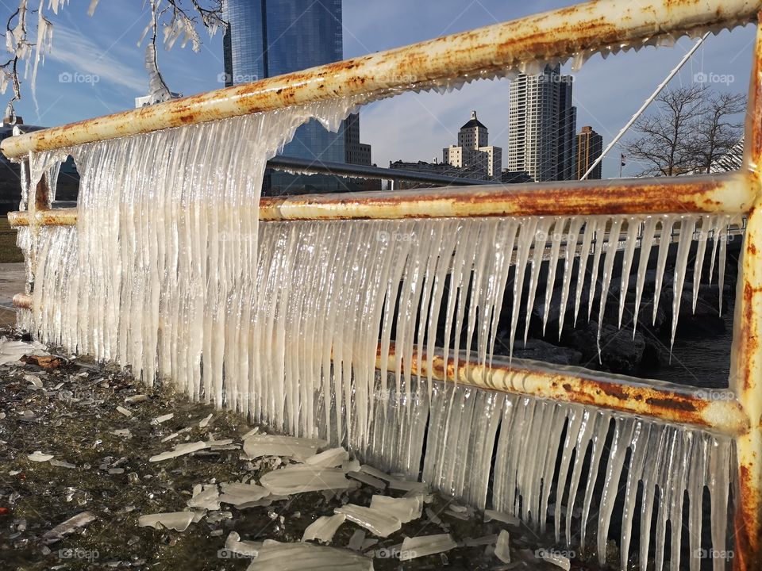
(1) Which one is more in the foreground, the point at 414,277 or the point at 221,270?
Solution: The point at 414,277 is the nearer one.
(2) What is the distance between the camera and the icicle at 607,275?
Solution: Roughly 1.19 metres from the viewpoint.
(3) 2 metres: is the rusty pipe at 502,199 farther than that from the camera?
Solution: no
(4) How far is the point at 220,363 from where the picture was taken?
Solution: Estimated at 1.74 metres.
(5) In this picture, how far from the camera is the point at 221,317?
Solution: 1.72 metres or so.
